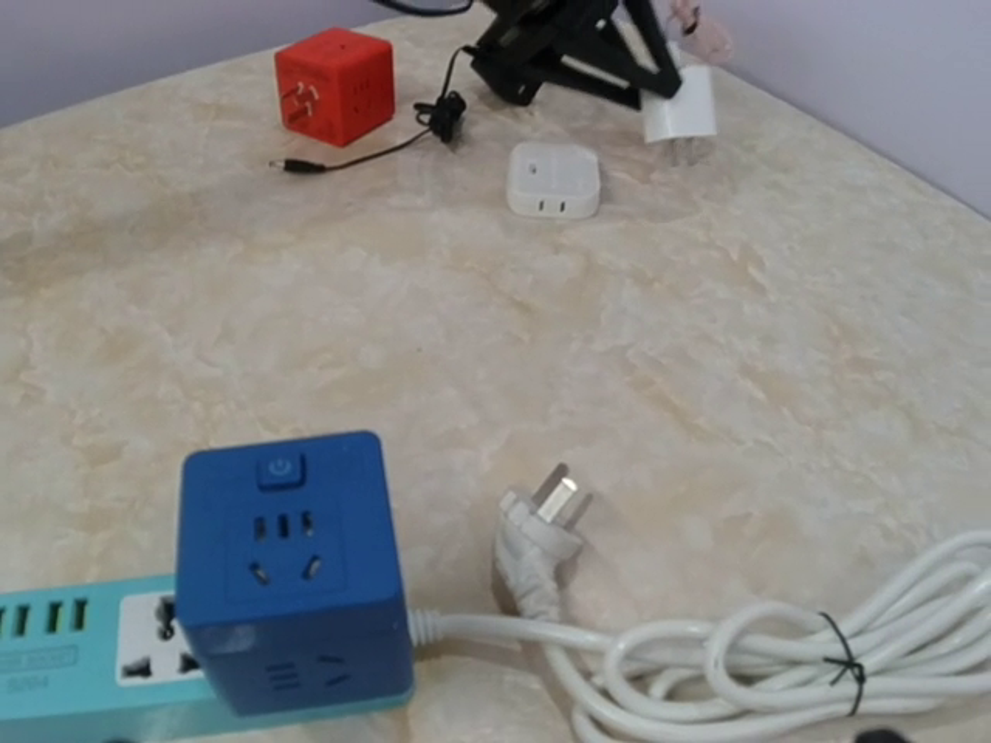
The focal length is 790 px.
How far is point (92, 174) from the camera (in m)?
0.503
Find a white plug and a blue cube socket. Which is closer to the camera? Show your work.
White plug: pixel (552, 181), depth ≈ 47.2 cm
Blue cube socket: pixel (290, 602), depth ≈ 19.0 cm
Compare the depths: 19.0 < 47.2
Closer to the camera: blue cube socket
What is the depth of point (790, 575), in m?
0.301
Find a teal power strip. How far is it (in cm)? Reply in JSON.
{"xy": [98, 666], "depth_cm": 23.4}
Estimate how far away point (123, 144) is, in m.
0.534
